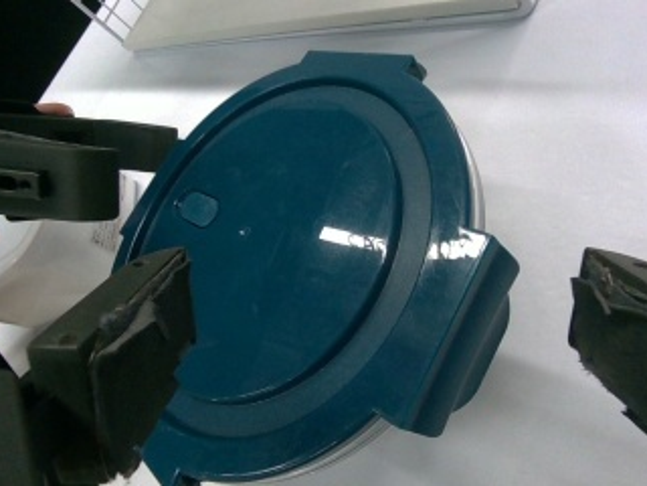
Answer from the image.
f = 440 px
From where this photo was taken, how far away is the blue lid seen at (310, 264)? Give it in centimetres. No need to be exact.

13

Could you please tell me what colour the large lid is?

Dark teal blue

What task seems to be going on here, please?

A gripper seems to be reaching for a round lidded container, perhaps to pick it up or open it.

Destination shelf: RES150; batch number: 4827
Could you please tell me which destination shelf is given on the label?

RES150

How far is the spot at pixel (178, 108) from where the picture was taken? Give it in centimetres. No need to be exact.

36

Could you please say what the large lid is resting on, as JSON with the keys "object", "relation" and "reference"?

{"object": "large lid", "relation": "on", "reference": "round container"}

